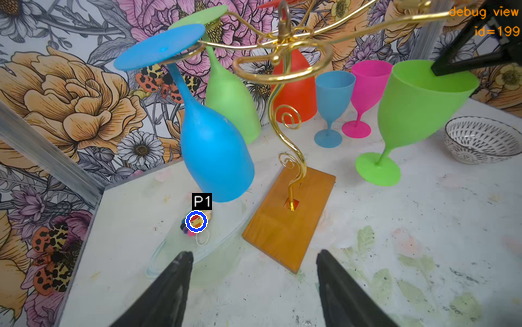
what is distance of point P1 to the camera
0.412 metres.
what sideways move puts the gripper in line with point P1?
Left: 0.126 metres.
